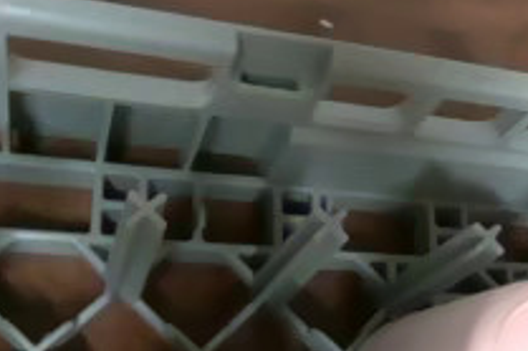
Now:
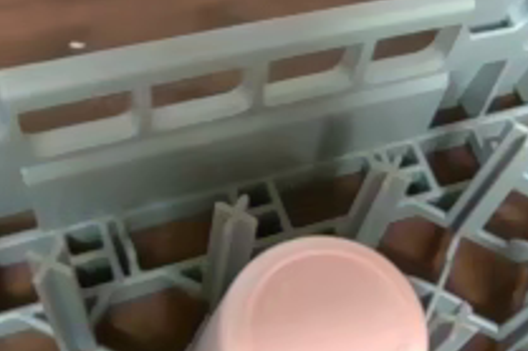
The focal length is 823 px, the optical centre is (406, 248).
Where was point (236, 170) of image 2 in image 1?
[446, 190]
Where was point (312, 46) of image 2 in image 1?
out of view
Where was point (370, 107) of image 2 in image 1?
out of view
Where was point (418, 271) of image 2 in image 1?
out of view
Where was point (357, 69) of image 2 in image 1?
out of view
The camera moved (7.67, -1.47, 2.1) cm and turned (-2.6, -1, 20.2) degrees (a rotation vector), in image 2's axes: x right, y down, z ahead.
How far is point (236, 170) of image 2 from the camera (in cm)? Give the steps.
Match in image 1: (446, 190)
Lens distortion: small
Corrected for the turn = (446, 190) rotated by (2.6, 1, -20.2) degrees = (431, 140)
Shift in x = 431 - 236 = 195 px
Pixels from centre = 431 - 406 = 25 px
Depth = (focal length * move right - pixels from centre * move ahead) / shift = (823 * 7.67 - 25 * 2.1) / 195 = (6312.41 - 52.5) / 195 = 6259.91 / 195 = 32.1 cm
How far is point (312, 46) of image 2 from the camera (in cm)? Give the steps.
Match in image 1: out of view, so can't triangulate
Estimated depth ~ 27.3 cm
